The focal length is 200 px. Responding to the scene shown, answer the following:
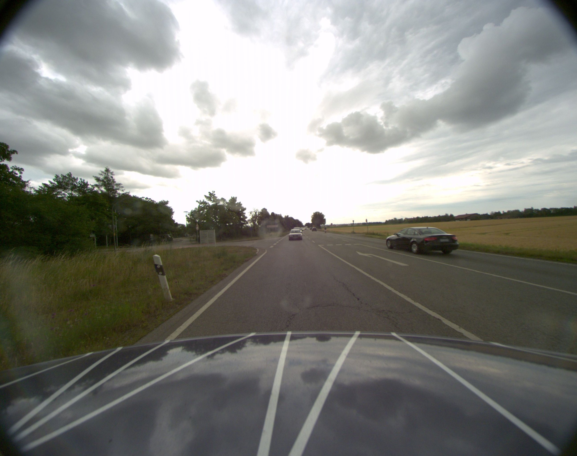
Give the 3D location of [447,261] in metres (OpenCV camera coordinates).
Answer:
(7.22, 1.41, 9.25)

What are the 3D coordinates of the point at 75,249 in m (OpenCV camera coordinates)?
(-12.42, 1.14, 11.77)

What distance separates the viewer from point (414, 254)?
1126 centimetres

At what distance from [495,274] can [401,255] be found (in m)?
4.58

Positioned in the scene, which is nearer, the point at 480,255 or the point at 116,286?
the point at 116,286

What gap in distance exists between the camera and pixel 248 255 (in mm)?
12654

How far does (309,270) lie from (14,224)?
14.0m

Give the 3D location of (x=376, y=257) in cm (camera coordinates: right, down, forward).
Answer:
(459, 144, 1065)

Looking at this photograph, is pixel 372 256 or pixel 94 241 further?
pixel 94 241

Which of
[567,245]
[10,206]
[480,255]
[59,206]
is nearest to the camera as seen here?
[480,255]

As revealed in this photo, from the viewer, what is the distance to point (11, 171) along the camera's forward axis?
49.9ft

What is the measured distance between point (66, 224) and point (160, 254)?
5679 millimetres

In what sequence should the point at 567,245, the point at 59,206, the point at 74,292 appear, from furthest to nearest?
the point at 567,245 > the point at 59,206 > the point at 74,292

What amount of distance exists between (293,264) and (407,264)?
4939mm

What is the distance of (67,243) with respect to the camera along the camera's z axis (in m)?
11.5

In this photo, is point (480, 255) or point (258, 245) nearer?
point (480, 255)

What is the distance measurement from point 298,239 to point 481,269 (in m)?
22.1

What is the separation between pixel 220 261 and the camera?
11.3 meters

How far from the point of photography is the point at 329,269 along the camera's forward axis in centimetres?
795

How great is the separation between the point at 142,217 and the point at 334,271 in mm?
59771

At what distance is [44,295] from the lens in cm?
519

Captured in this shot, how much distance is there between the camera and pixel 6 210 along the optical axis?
9058 mm

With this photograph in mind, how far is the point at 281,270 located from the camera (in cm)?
809
